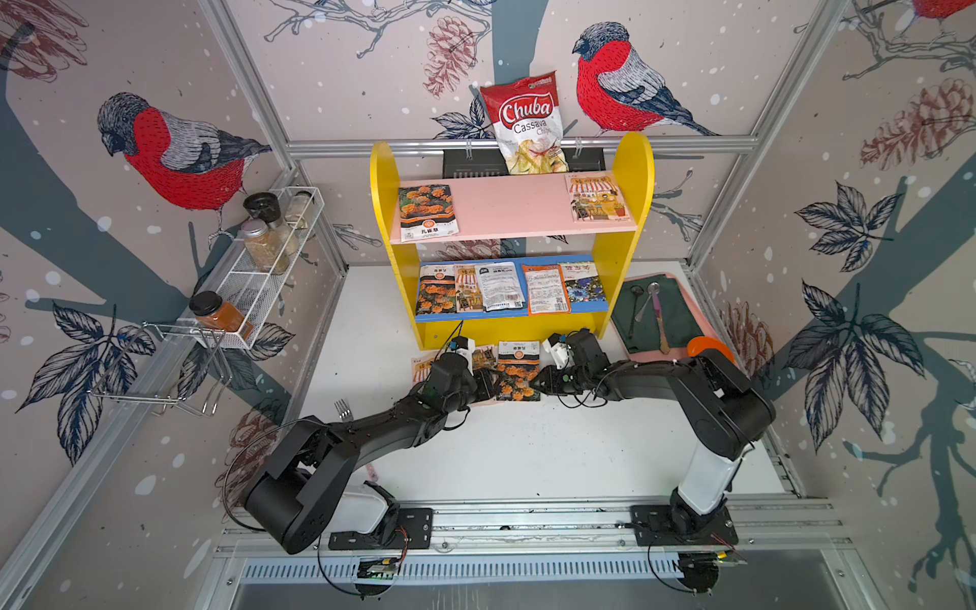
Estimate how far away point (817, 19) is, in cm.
74.6
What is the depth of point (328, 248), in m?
1.202
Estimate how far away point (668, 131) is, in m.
0.963
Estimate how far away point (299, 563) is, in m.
0.715
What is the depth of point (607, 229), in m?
0.733
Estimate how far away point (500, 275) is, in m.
0.997
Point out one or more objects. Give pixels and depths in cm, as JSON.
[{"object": "marigold seed bag", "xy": [427, 211], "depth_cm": 77.2}, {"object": "orange bordered seed bag", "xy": [545, 285], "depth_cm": 98.1}, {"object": "blue flower seed bag", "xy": [585, 294], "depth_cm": 95.1}, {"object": "orange spice jar", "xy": [209, 310], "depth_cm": 59.5}, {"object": "silver spoon", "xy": [653, 287], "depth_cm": 113.9}, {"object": "dark green cloth", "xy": [635, 310], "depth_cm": 110.3}]
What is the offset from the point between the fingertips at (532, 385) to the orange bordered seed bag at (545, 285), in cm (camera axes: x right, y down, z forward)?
3.7, -25.4, 4.0
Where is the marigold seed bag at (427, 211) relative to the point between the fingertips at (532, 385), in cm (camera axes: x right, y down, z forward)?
-23.5, -40.6, -16.9
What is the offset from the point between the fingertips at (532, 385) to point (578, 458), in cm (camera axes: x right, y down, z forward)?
9.7, 14.3, -9.8
